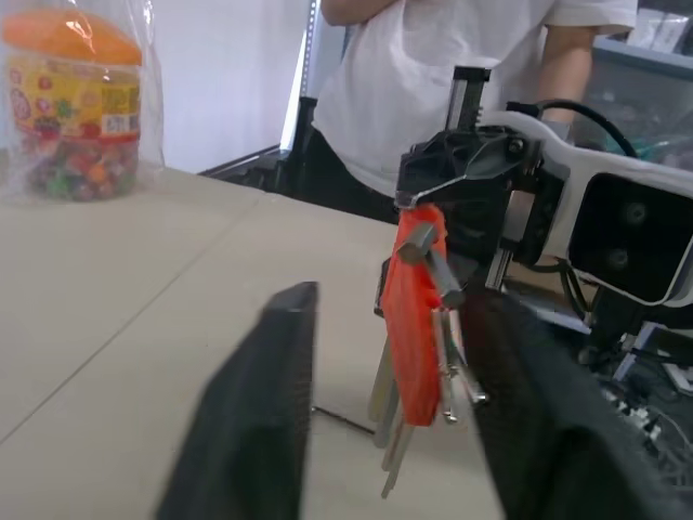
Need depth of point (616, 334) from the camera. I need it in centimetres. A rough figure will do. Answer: ~17 centimetres
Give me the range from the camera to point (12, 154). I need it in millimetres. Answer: ~557 millimetres
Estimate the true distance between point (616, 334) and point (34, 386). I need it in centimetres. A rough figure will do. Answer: ~36 centimetres
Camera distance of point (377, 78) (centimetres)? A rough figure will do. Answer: ~77 centimetres
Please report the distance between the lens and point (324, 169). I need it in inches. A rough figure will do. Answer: ~36 inches
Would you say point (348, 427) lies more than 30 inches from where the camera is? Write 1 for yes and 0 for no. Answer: 0
